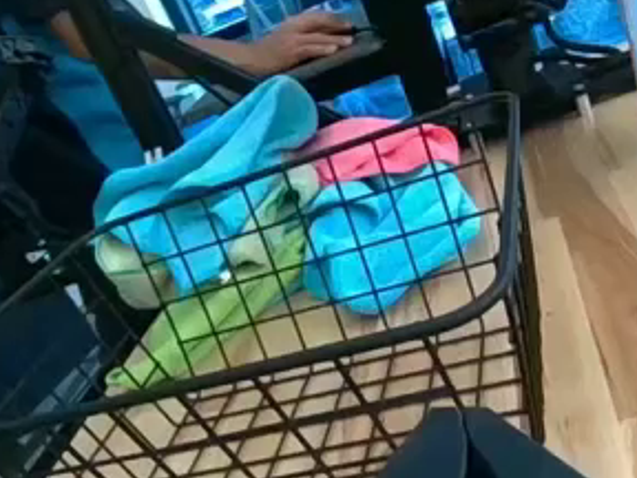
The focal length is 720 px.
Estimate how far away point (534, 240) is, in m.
0.502
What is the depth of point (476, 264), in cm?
49.0
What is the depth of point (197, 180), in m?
0.510
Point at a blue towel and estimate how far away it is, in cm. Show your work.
Pixel: (354, 271)
Endpoints: (316, 256), (479, 224)
Apparent size = √((479 − 316)² + (256 − 224)²) = 166 px
Actual size ≈ 12.1 cm
Distance from the camera = focal length × actual size / apparent size = 720 × 12.1 / 166 = 52.5 cm
